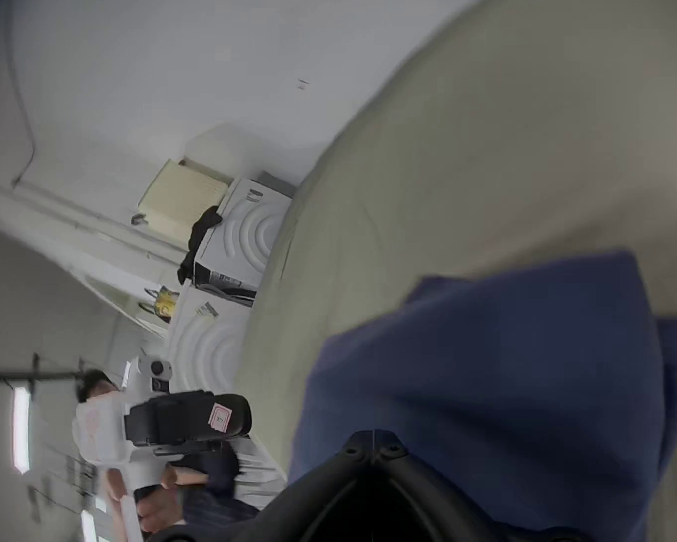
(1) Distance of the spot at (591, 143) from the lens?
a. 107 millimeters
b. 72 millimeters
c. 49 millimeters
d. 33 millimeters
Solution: a
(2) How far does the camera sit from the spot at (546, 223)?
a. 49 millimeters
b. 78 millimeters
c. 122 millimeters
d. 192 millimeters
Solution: c
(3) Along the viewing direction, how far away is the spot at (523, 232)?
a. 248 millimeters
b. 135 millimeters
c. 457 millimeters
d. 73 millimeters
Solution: b
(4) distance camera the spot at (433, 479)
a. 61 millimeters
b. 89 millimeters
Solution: a
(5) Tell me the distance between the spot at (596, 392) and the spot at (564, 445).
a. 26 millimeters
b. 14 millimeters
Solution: a
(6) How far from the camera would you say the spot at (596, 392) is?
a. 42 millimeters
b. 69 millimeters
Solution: b
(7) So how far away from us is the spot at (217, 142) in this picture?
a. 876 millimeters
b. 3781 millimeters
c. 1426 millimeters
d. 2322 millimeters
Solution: c
